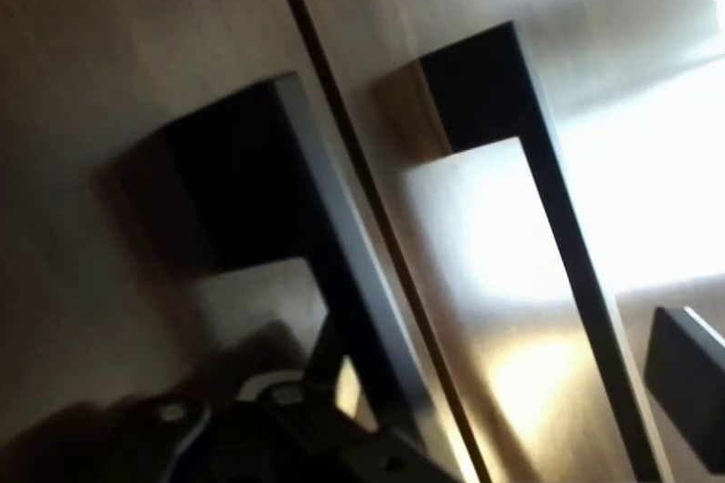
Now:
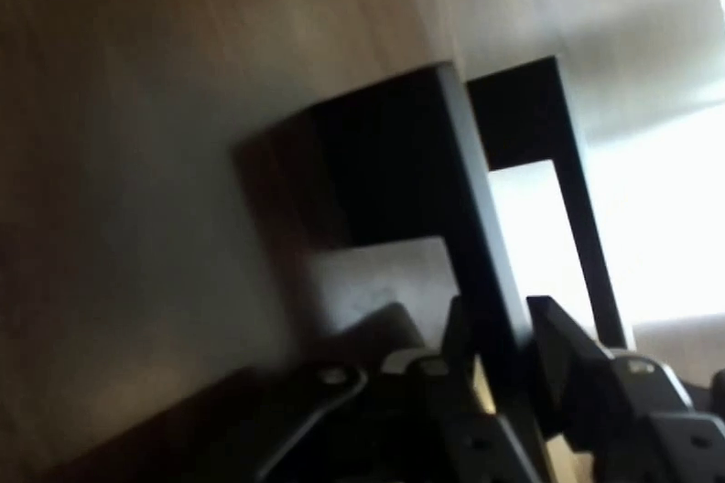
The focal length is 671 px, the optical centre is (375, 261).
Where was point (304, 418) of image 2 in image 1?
on the gripper
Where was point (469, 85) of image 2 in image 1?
[421, 62]
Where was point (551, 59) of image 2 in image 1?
[508, 26]
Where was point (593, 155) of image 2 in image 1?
[566, 128]
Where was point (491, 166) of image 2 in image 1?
[452, 147]
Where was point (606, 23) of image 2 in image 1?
out of view
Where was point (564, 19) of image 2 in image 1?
out of view
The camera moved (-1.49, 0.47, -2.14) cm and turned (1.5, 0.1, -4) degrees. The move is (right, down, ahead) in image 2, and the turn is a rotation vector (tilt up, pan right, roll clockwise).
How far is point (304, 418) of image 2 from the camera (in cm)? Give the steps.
Same point in image 1: it moves with the camera, so can't triangulate
Estimated depth: about 11.1 cm
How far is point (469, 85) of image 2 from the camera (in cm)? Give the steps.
Same point in image 1: (421, 62)
Lens distortion: small
Without the rotation = (421, 62) rotated by (-1.5, -0.1, 4) degrees = (433, 85)
Disparity in x = 433 - 469 = -36 px
Pixels from centre = 433 - 375 = 58 px
Depth = (focal length * move right - pixels from centre * move ahead) / disparity = (671 * (-1.49) - 58 * (-2.14)) / (-36) = (-999.79 - (-124.12)) / (-36) = -875.67 / (-36) = 24.3 cm
